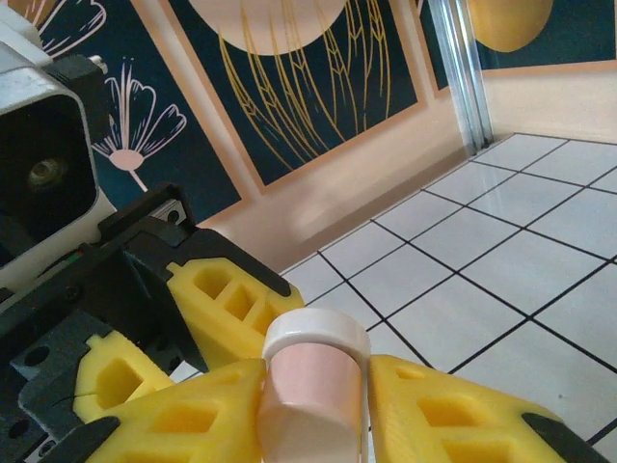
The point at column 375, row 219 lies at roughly 61.0 cm from the camera.
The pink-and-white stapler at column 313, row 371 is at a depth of 7.9 cm.
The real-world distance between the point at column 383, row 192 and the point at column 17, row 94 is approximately 65.3 cm.
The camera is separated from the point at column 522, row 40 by 55.3 cm.
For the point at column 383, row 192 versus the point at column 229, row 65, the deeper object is the point at column 383, row 192.
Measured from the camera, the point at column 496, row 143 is 65.3 cm away.
